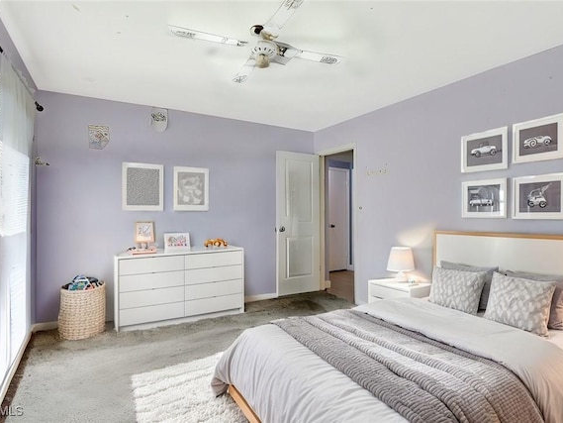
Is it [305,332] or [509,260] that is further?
[509,260]

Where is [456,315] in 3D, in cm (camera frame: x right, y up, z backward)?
(123, -73, -227)

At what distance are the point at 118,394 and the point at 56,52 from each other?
8.56 ft

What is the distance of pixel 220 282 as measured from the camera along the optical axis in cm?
376

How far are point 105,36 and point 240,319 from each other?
2.99 metres

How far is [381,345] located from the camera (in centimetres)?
181

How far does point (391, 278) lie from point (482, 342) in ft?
6.03

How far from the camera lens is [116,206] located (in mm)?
3555

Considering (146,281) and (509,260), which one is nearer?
(509,260)

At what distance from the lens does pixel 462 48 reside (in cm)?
246

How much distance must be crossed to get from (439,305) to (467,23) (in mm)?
2035

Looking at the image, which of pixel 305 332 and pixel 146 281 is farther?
pixel 146 281

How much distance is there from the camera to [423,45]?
2.41m

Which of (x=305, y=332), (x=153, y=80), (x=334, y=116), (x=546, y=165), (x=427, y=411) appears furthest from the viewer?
(x=334, y=116)

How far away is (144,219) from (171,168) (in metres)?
0.69

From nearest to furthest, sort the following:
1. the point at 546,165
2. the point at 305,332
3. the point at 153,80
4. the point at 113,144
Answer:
1. the point at 305,332
2. the point at 546,165
3. the point at 153,80
4. the point at 113,144

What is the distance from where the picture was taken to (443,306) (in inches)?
99.7

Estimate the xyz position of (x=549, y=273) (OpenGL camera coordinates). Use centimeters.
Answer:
(196, -46, -239)

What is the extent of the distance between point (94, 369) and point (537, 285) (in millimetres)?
3279

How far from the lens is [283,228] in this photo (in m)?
4.68

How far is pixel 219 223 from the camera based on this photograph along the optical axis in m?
4.20

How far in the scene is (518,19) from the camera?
2102mm

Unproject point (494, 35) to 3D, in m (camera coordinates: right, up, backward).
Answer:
(1.50, 1.24, -2.29)
